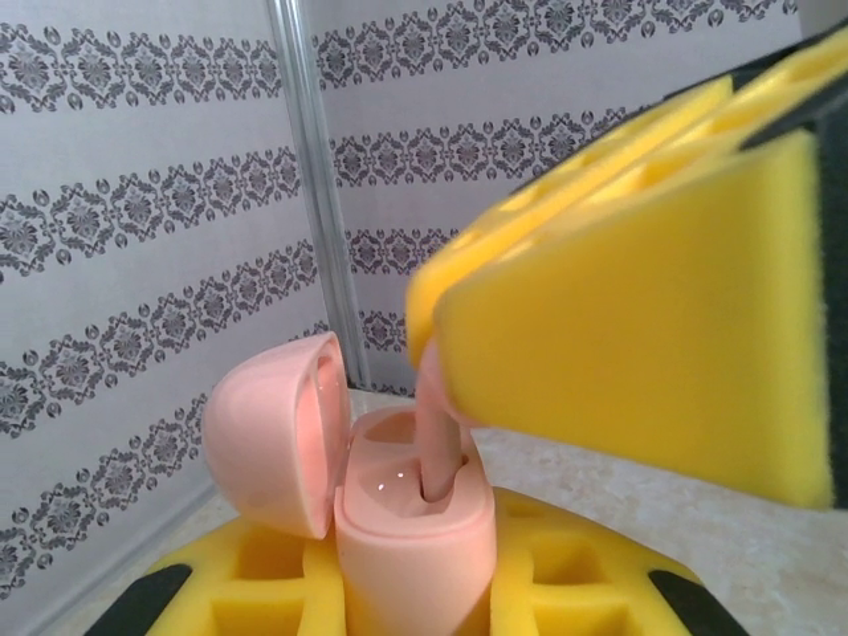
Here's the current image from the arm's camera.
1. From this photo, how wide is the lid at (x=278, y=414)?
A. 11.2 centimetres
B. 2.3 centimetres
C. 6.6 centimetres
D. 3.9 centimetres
B
